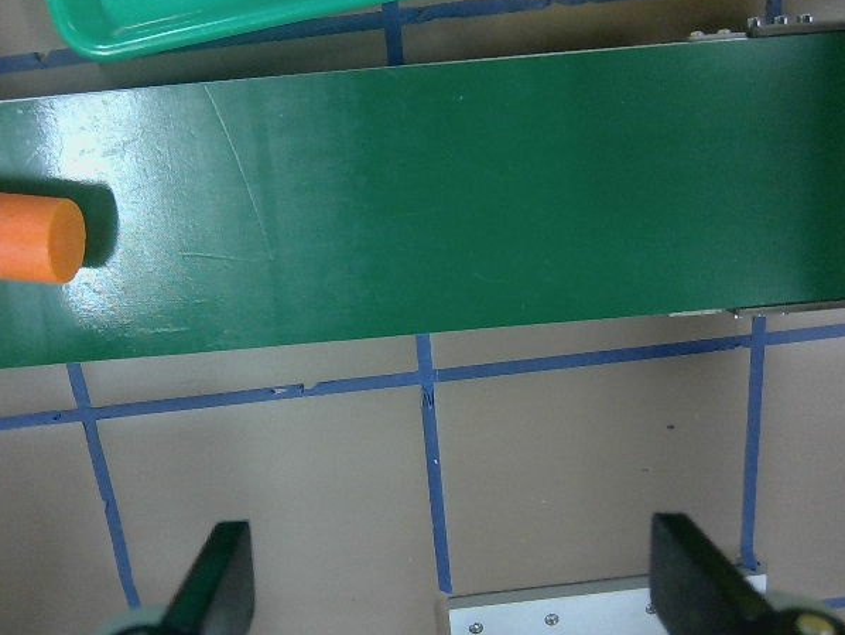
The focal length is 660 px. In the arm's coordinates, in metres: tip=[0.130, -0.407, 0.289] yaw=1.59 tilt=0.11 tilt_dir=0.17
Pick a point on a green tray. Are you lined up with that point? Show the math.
Green tray: pixel (117, 6)
Where the gripper would land: (413, 313)
Error right in the picture: about -0.173 m
Error up in the picture: about 0.181 m
Picture right, in the arm's axes = (cos(yaw), sin(yaw)) = (cos(1.59), sin(1.59)) = (-0.019, 1.000)
Picture up, in the arm's axes = (-sin(yaw), cos(yaw)) = (-1.000, -0.019)
Move = error right * picture right + error up * picture up = -0.173 * (-0.019, 1.000) + 0.181 * (-1.000, -0.019) = (-0.178, -0.176) m
New position = tip + move = (0.130, -0.407) + (-0.178, -0.176) = (-0.048, -0.583) m
Distance to move = sqrt((-0.178)^2 + (-0.176)^2) = 0.250 m
Lined up (within 0.02 m)? 0.250 >= 0.02, so no
